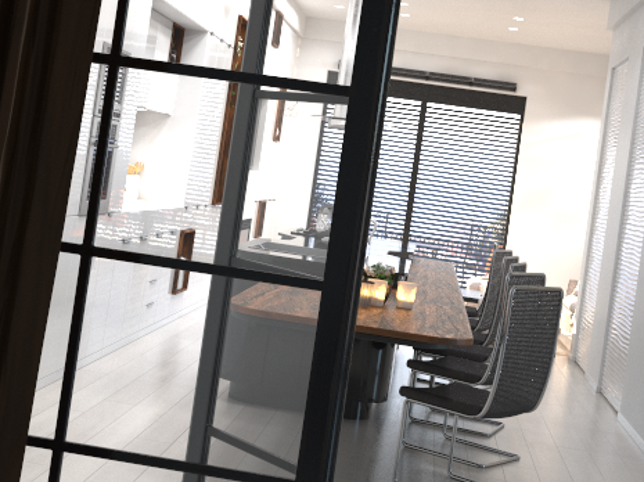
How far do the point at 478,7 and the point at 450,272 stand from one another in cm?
471

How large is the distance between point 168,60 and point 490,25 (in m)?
11.3

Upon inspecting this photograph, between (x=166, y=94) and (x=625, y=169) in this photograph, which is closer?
(x=166, y=94)

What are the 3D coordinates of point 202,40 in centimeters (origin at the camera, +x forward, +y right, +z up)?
(324, -32, 53)

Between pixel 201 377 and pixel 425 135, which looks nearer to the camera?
pixel 201 377

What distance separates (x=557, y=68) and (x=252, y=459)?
12.8 meters

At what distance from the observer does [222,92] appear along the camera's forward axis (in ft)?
10.6

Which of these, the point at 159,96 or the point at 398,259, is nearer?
the point at 159,96

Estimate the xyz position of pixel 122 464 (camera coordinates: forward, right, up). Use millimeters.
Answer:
(3305, -528, -588)

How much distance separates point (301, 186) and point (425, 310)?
2901 mm

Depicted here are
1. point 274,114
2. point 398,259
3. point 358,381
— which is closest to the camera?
point 274,114

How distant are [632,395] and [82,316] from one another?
18.3 ft

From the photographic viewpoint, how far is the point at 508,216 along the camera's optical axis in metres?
15.7

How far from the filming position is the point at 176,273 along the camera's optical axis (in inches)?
129

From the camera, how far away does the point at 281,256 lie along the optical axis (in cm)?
324

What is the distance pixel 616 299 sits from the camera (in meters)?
9.38

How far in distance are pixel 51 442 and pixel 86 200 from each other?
65 cm

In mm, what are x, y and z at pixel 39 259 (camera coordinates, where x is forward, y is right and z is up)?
(2888, -662, -43)

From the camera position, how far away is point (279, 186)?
3.23 meters

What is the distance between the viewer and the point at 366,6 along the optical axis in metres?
3.18

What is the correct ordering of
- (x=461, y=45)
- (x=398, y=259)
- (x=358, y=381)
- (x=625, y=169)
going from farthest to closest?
(x=461, y=45), (x=625, y=169), (x=398, y=259), (x=358, y=381)

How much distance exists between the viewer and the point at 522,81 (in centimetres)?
1552

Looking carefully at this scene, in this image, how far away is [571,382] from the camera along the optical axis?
32.6 feet
